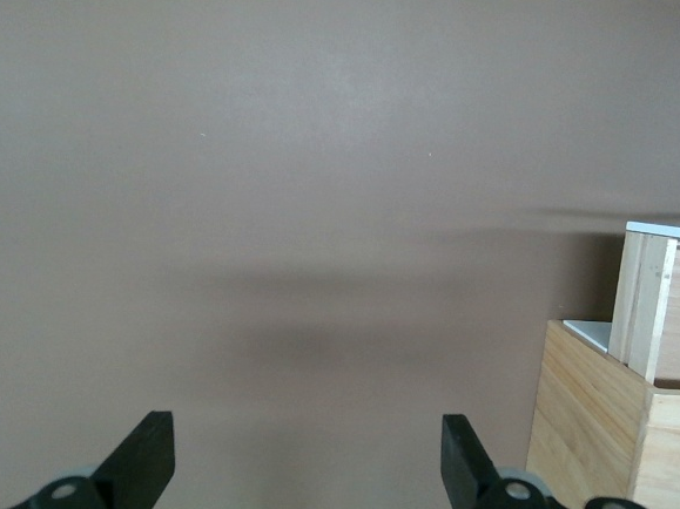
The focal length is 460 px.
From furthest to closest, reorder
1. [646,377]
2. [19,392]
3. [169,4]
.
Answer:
[19,392] → [169,4] → [646,377]

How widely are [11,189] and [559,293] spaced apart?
700 mm

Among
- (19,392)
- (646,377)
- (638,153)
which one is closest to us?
(646,377)

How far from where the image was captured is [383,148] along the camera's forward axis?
54.8 cm

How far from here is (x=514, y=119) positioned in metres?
0.543

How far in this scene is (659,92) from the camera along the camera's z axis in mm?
539

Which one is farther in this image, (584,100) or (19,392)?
(19,392)

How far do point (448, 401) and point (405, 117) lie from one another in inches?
14.73

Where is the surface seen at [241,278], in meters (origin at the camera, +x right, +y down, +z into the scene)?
(-0.125, 0.030, 0.576)

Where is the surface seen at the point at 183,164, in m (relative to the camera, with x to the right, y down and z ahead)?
(-0.189, -0.109, 0.548)

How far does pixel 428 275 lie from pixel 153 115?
0.387m

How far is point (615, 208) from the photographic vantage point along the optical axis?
56.6 cm

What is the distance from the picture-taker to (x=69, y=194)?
553 millimetres

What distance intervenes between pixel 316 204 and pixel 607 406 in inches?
15.03

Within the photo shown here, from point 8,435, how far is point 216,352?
313 mm

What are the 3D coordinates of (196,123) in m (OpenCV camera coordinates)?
(-0.171, -0.156, 0.539)

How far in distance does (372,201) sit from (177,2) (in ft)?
1.050

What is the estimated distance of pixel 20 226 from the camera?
56.0 cm

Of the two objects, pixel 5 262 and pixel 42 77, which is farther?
pixel 5 262

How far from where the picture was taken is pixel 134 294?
579 millimetres

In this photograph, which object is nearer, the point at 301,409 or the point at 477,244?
the point at 477,244

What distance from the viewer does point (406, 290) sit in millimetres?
582

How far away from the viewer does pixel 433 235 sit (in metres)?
0.569
